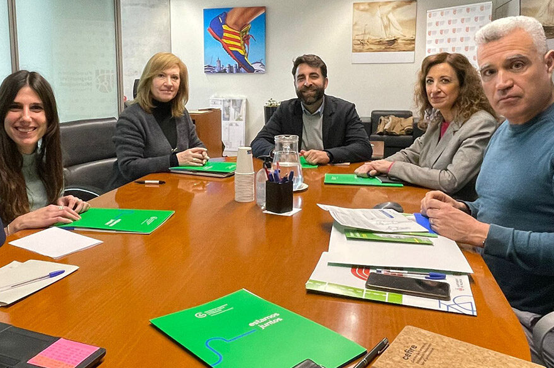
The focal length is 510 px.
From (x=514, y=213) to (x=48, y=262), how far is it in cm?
133

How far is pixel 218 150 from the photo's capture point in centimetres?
684

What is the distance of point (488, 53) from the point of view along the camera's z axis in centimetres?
162

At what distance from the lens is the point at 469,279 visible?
120 cm

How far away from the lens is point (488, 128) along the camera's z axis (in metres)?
2.25

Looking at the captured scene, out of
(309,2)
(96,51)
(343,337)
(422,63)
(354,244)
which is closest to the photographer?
(343,337)

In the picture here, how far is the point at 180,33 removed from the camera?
312 inches

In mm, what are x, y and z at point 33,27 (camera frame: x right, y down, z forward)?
(-1699, -1091, 3379)

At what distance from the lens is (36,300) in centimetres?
104

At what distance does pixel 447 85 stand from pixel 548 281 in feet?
3.90

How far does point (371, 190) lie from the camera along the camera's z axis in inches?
85.1

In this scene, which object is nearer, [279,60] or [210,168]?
[210,168]

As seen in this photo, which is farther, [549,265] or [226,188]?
[226,188]

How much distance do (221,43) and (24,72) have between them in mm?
6017

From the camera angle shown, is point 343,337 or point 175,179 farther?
point 175,179

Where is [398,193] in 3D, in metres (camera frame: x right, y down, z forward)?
(0.49, 0.04, 2.11)

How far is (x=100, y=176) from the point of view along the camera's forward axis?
9.16 ft

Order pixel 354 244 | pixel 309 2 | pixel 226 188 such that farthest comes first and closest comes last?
pixel 309 2
pixel 226 188
pixel 354 244

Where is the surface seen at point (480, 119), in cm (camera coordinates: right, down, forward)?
(88, -28, 228)

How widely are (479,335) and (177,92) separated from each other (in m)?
2.34

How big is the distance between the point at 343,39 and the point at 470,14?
169cm

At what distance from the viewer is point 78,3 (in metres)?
3.81

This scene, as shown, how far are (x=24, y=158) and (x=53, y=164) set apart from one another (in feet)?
0.39
